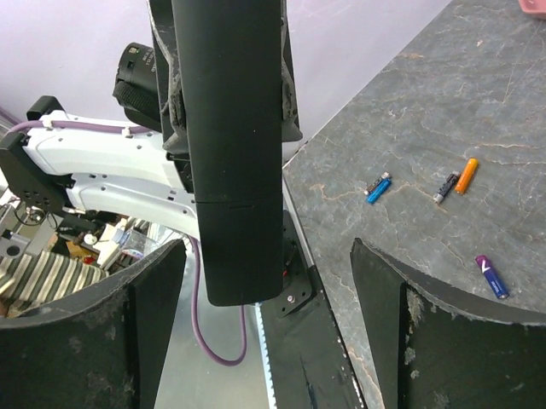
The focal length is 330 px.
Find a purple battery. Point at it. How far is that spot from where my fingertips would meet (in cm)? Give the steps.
Where the fingertips would meet: pixel (266, 245), depth ≈ 14.9 cm
Purple battery: pixel (490, 273), depth ≈ 30.7 cm
Ahead = object depth - fingertip depth = 30.7 - 14.9 = 15.8 cm
Right of the fingertips ≈ 20.5 cm
Down from the fingertips ≈ 4.5 cm
Straight-line distance = √(ahead² + right² + down²) = √(15.8² + 20.5² + 4.5²) = 26.3 cm
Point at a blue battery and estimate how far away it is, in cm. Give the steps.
Pixel: (386, 183)
Edges: (368, 202), (390, 178)
Span in pixels = √((390 - 368)² + (202 - 178)²) = 33 px
Actual span ≈ 4.4 cm
Distance = focal length × actual span / span in pixels = 330 × 4.4 / 33 = 44.0 cm
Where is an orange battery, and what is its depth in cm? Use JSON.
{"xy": [473, 162], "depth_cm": 37.7}
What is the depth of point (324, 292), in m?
0.453
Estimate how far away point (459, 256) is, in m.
0.343
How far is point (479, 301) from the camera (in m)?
0.079
